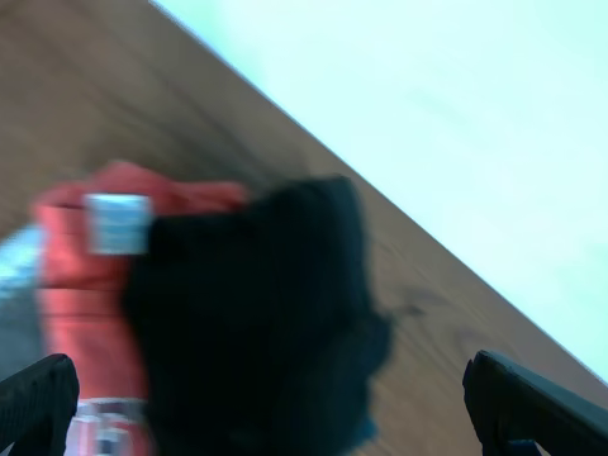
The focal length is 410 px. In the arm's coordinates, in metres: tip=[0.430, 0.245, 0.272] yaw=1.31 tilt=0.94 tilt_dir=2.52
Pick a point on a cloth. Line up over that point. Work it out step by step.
Cloth: pixel (88, 333)
Going straight down, the gripper lands at: (148, 387)
Error right in the picture ≈ -0.033 m
Error up in the picture ≈ 0.026 m
Picture right, in the arm's axes = (cos(yaw), sin(yaw)) = (cos(1.31), sin(1.31)) = (0.258, 0.966)
Picture up, in the arm's axes = (-sin(yaw), cos(yaw)) = (-0.966, 0.258)
Move = error right × picture right + error up × picture up = -0.033 × (0.258, 0.966) + 0.026 × (-0.966, 0.258) = (-0.034, -0.025) m
New position = tip + move = (0.430, 0.245) + (-0.034, -0.025) = (0.396, 0.220) m
Distance to move = √((-0.034)² + (-0.025)²) = 0.042 m
Already lined up (within 0.02 m)? 0.042 ≥ 0.02, so no
